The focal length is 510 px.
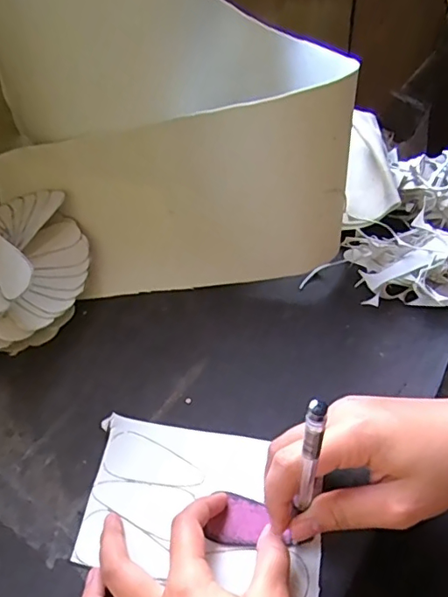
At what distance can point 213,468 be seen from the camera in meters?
0.344

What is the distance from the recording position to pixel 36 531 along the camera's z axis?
327 millimetres

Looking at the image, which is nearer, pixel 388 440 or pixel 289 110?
pixel 388 440

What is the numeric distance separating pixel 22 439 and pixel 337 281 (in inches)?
11.10

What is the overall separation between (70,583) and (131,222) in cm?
27.5

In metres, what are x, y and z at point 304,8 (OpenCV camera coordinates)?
(0.140, -0.507, 0.875)

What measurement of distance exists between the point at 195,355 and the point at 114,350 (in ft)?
0.222

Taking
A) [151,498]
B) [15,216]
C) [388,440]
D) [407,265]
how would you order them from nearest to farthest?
[388,440]
[151,498]
[407,265]
[15,216]

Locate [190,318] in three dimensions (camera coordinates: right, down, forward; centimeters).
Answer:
(-2.9, 1.7, 43.2)

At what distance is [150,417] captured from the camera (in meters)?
0.372

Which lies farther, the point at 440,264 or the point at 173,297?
the point at 173,297

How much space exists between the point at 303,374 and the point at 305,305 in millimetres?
71

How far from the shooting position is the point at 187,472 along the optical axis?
34.3 cm

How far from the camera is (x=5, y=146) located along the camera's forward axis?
512 millimetres

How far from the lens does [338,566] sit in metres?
0.299

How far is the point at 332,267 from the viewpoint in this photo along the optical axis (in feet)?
1.459

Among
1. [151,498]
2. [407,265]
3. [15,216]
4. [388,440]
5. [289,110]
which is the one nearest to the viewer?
[388,440]

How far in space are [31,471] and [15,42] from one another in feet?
1.142

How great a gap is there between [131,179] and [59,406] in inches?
7.65

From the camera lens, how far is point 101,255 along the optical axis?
1.489ft

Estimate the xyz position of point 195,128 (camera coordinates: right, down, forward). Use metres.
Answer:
(-0.022, -0.135, 0.397)

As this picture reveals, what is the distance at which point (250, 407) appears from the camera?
1.217 ft

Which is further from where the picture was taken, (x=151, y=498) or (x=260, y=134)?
(x=260, y=134)
